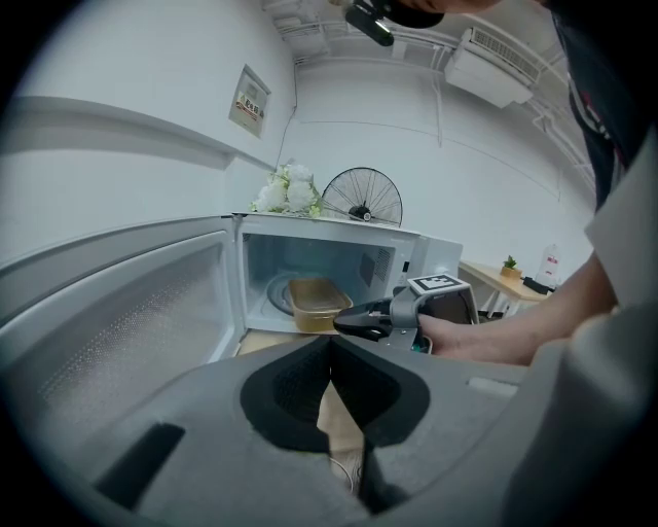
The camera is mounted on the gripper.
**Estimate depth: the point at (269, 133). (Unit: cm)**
125.5

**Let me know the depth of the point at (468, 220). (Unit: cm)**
149.3

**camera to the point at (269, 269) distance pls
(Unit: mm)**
504

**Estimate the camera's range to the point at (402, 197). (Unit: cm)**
157.8

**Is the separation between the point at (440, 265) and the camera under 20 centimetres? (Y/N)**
N

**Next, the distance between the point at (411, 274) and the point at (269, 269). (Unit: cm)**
42.2

